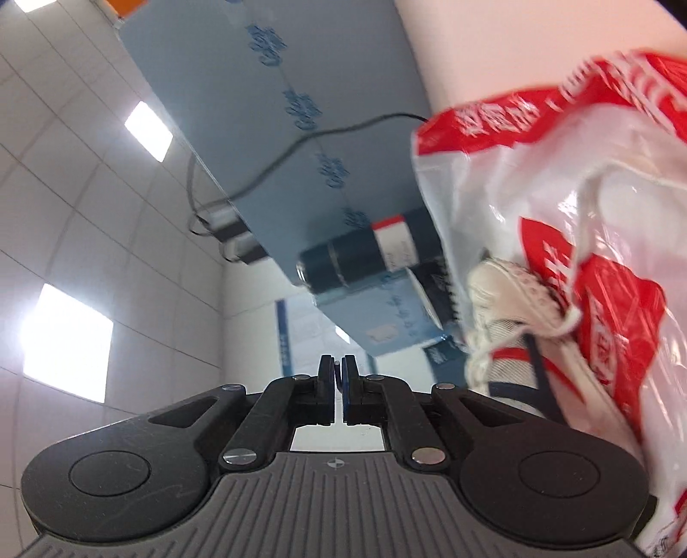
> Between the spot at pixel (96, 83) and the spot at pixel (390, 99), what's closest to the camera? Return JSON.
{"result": "spot at pixel (390, 99)"}
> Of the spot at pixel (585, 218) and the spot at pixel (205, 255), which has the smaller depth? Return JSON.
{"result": "spot at pixel (585, 218)"}
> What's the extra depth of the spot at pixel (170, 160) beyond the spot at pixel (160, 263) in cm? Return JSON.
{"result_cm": 51}
